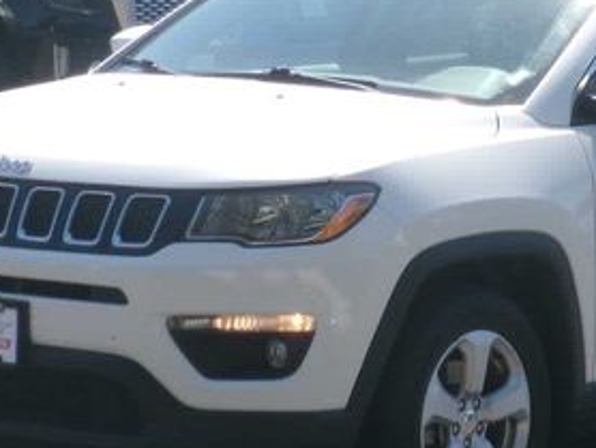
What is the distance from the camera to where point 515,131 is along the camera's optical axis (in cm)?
740

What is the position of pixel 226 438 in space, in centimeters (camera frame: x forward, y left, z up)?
(687, 17, -52)

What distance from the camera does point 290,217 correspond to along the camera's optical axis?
6.86 metres

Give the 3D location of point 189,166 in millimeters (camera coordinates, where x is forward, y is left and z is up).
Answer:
(6894, 265, 142)

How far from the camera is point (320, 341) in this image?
6.86 metres

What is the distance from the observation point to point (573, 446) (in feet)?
30.5

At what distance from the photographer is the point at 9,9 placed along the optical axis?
55.2ft

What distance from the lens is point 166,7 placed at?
1696cm

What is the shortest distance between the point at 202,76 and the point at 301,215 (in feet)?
4.12

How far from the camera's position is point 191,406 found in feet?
22.5

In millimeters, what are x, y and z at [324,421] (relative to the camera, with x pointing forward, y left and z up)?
(6895, -66, -484)

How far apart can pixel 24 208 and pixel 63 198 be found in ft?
0.38

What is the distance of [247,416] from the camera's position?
6870 millimetres

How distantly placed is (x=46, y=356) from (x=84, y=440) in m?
0.23

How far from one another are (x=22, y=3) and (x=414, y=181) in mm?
10031

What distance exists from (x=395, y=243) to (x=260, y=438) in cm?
58

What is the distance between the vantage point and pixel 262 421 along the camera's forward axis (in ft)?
22.5
